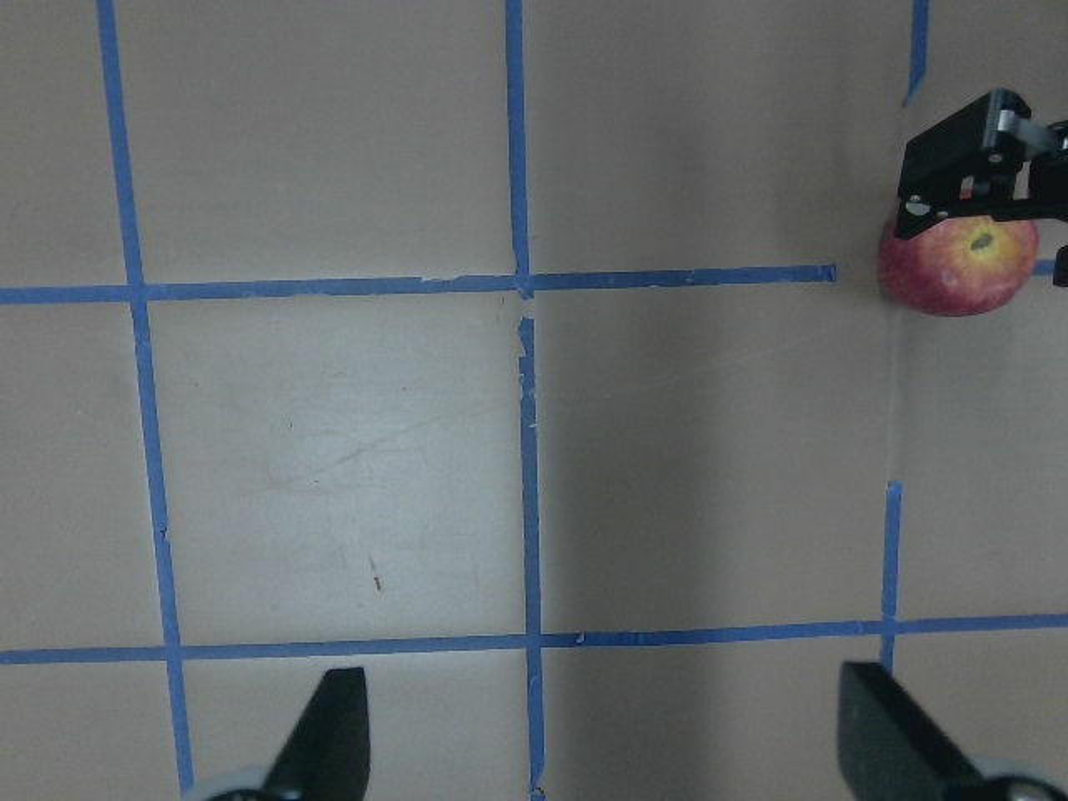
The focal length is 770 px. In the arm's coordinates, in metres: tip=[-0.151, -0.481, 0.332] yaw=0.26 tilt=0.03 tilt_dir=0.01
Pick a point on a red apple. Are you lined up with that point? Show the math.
Red apple: at (965, 266)
Where the gripper would land: (546, 429)
Offset right in the picture ≈ 0.227 m
Offset up in the picture ≈ 0.096 m
Picture right, in the arm's axes = (cos(yaw), sin(yaw)) = (cos(0.26), sin(0.26)) = (0.966, 0.257)
Picture up, in the arm's axes = (-sin(yaw), cos(yaw)) = (-0.257, 0.966)
Move = offset right * picture right + offset up * picture up = 0.227 * (0.966, 0.257) + 0.096 * (-0.257, 0.966) = (0.195, 0.151) m
New position = tip + move = (-0.151, -0.481) + (0.195, 0.151) = (0.044, -0.330) m
Length of the move = sqrt(0.195^2 + 0.151^2) = 0.247 m
Lined up (within 0.02 m)? 0.247 >= 0.02, so no
